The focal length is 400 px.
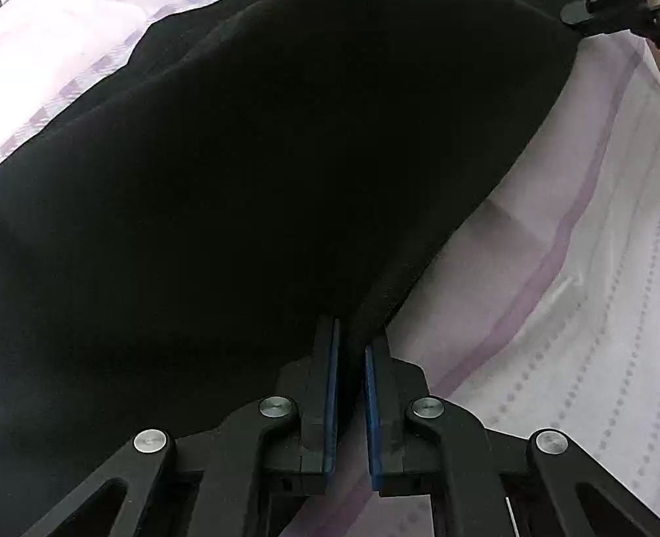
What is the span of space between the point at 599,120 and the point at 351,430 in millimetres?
197

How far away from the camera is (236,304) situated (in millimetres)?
128

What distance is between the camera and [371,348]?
0.106m

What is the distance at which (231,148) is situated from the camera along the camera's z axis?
0.133 metres

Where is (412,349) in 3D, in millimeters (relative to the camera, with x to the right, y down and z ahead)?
(27, 27, 130)

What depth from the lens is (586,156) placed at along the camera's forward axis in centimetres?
16.2

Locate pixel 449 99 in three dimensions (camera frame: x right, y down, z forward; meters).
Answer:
(0.048, -0.067, 0.147)

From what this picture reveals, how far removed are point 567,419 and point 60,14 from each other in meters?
0.412

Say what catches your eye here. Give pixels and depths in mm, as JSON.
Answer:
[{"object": "black pants", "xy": [214, 172], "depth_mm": 133}, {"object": "pink bedsheet", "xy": [575, 304], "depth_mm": 135}]

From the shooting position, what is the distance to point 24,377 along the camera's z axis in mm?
119

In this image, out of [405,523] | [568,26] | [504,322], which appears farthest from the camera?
[568,26]

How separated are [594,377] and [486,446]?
9.2cm

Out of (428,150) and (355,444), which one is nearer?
(355,444)

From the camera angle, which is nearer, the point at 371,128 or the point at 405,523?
the point at 405,523

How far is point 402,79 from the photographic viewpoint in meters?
0.144

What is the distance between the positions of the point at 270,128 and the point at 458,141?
7.2 cm

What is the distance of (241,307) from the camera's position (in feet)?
0.420

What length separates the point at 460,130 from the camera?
147 millimetres
